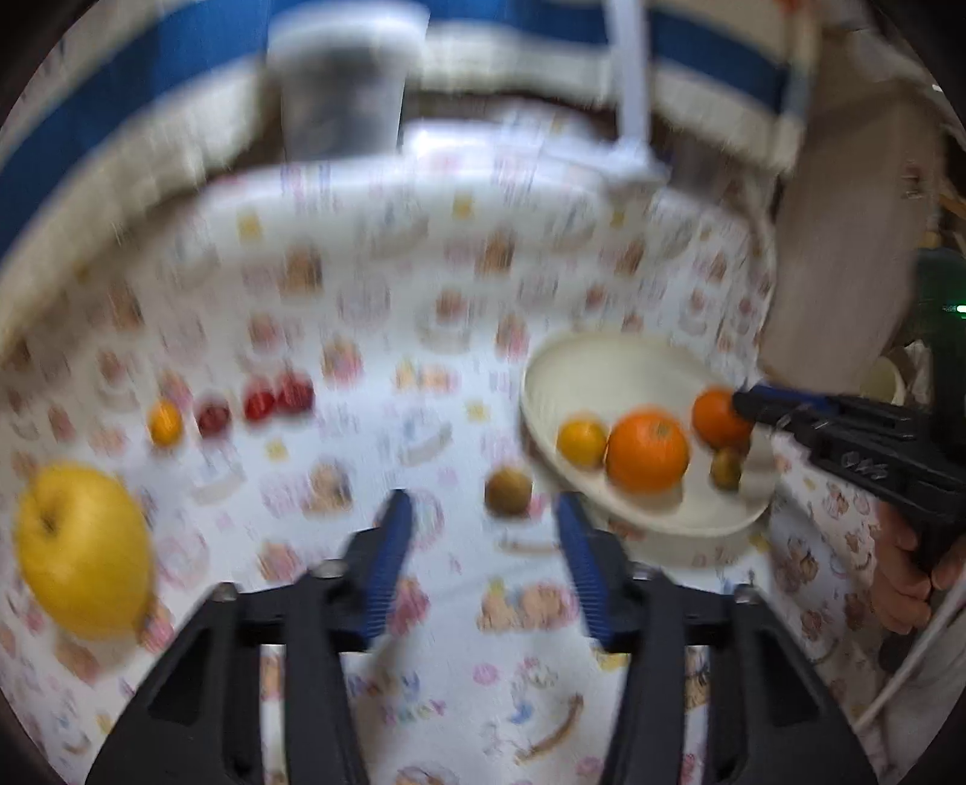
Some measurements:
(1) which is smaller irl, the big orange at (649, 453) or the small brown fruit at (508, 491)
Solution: the small brown fruit
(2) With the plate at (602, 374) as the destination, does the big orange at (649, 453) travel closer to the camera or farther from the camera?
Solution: farther
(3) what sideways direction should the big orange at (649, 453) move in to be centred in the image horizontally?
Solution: left
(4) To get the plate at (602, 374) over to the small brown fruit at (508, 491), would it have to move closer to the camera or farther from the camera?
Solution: closer
